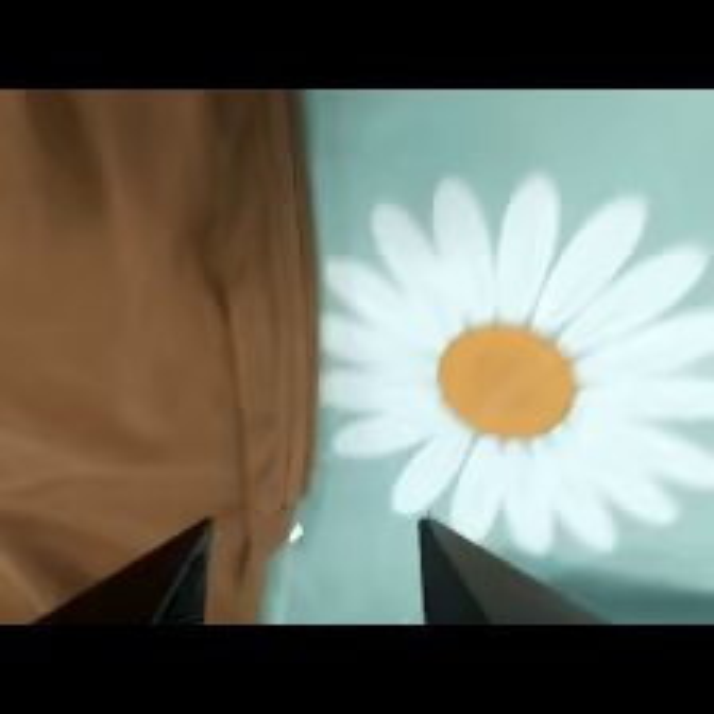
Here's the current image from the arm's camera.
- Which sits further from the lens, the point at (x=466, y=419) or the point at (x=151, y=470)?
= point at (x=151, y=470)
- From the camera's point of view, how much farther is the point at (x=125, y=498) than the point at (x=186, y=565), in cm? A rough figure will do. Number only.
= 12
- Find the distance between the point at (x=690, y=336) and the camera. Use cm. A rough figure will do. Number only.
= 19
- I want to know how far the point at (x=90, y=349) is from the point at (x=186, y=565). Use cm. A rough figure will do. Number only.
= 13
